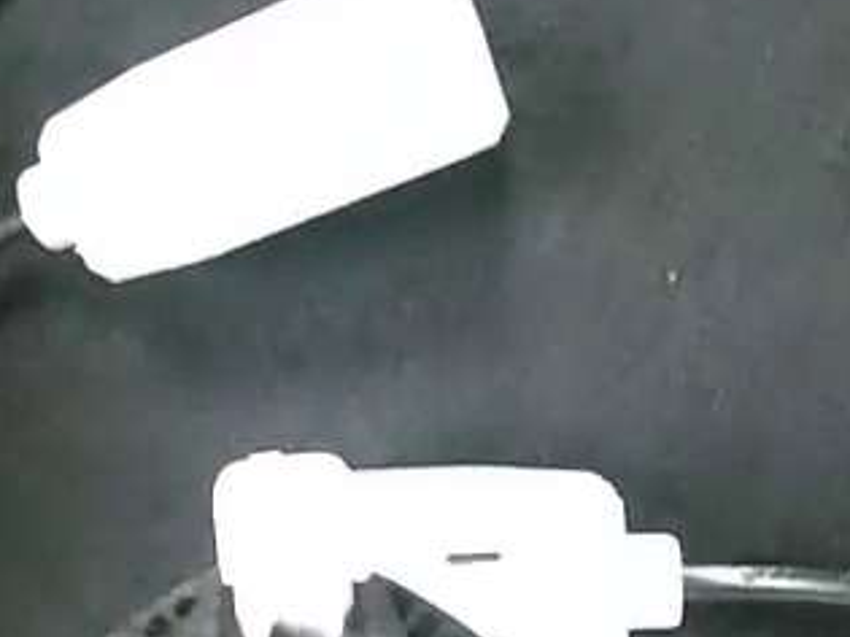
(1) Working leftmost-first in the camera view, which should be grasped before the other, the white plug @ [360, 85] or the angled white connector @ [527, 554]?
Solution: the white plug
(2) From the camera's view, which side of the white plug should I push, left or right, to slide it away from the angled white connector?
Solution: right
